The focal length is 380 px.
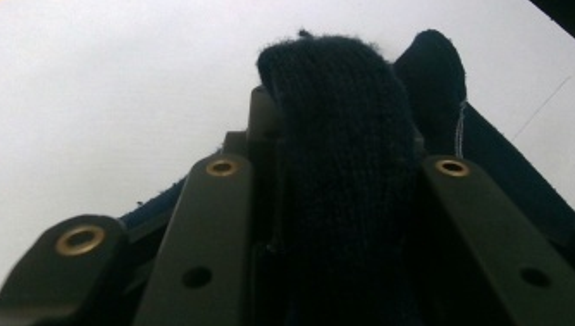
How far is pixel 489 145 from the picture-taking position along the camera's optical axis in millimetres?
297

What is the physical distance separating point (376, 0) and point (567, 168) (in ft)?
0.71

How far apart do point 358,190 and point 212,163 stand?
33 millimetres

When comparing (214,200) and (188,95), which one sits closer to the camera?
(214,200)

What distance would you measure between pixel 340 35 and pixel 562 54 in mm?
240

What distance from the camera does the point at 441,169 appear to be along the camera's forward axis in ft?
0.27

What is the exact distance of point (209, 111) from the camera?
25.2 cm

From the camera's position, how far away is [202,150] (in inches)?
9.41

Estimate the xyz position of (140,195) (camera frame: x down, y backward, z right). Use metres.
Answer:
(0.019, -0.218, -0.085)

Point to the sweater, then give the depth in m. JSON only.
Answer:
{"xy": [340, 156], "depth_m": 0.080}

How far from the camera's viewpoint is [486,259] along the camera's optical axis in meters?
0.06

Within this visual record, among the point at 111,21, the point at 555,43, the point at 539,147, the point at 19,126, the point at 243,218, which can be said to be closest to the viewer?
the point at 243,218

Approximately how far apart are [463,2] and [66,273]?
417 millimetres

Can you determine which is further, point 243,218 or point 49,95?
point 49,95

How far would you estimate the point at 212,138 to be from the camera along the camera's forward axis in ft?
0.80

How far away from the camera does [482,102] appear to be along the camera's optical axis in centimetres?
31.6

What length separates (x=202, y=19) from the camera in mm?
284

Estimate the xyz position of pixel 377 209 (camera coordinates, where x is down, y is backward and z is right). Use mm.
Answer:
(10, -81, 20)
